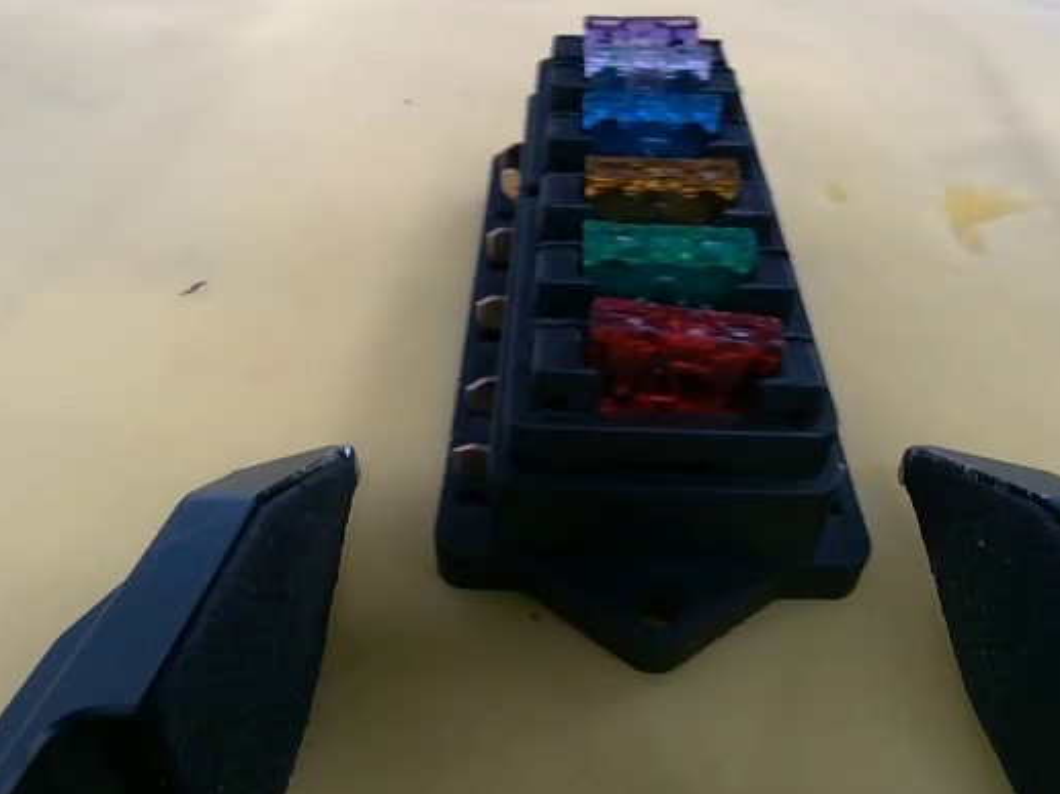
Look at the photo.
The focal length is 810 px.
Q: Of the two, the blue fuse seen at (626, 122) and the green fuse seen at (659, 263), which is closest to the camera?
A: the green fuse
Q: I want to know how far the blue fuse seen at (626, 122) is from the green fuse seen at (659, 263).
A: 0.033 m
